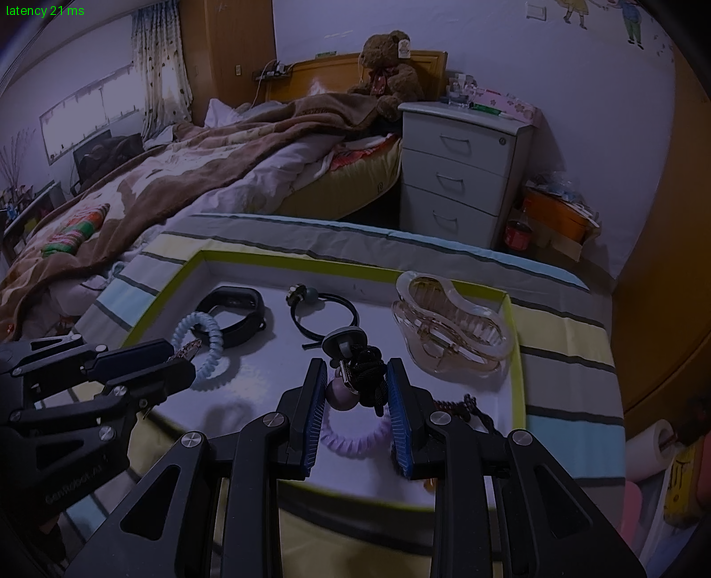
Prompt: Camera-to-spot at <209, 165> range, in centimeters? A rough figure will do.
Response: 76cm

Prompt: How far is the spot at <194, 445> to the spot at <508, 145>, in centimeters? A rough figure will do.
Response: 87cm

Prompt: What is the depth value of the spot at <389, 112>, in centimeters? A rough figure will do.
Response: 82cm

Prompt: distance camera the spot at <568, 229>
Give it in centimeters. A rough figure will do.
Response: 77cm

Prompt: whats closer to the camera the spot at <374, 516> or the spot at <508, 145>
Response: the spot at <374, 516>

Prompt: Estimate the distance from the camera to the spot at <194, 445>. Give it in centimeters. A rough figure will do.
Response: 6cm

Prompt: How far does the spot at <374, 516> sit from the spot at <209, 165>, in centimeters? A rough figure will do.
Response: 99cm

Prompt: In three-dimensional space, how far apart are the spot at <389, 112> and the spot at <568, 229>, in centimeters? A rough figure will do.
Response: 79cm

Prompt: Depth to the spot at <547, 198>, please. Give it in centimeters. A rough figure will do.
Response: 78cm

